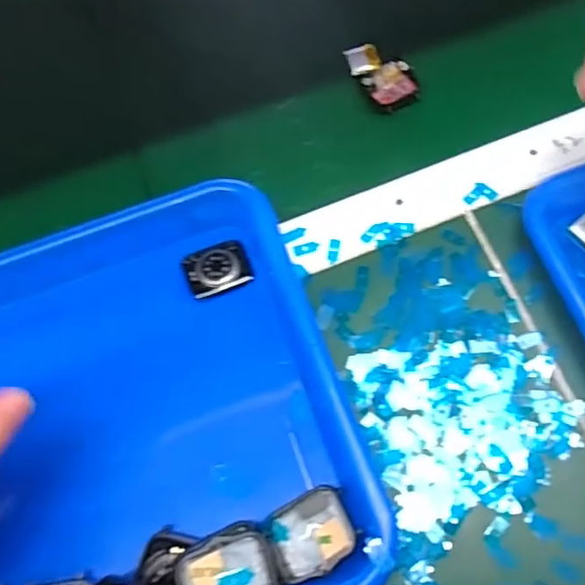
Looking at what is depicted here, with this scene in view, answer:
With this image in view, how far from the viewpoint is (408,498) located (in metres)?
0.314

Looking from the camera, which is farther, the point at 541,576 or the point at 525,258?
the point at 525,258

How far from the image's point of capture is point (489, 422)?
0.324m

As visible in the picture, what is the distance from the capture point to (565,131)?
38.5cm

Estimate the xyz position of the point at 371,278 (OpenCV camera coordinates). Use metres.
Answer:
(0.051, -0.008, 0.369)

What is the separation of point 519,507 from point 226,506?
233mm

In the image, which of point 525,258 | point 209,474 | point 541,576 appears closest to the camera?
point 541,576

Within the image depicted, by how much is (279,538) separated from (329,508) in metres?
0.030

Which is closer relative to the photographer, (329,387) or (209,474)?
(329,387)

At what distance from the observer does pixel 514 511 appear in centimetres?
30.2

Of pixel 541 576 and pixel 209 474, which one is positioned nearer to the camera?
pixel 541 576

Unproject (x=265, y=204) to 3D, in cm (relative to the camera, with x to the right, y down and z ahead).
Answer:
(-1.2, -5.2, 36.9)

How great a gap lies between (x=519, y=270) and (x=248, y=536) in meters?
0.216

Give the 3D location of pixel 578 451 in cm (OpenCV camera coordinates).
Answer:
(15.8, 8.8, 30.6)

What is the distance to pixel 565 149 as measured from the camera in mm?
379

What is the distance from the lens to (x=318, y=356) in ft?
1.082

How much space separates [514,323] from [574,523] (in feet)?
0.379

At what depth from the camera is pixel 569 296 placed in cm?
31.8

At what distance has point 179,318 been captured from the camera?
42.9cm

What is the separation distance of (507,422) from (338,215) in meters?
0.167

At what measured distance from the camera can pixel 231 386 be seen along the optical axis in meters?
0.455

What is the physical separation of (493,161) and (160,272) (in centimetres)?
23.0

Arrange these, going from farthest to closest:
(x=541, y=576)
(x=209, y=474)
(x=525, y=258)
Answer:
(x=209, y=474)
(x=525, y=258)
(x=541, y=576)
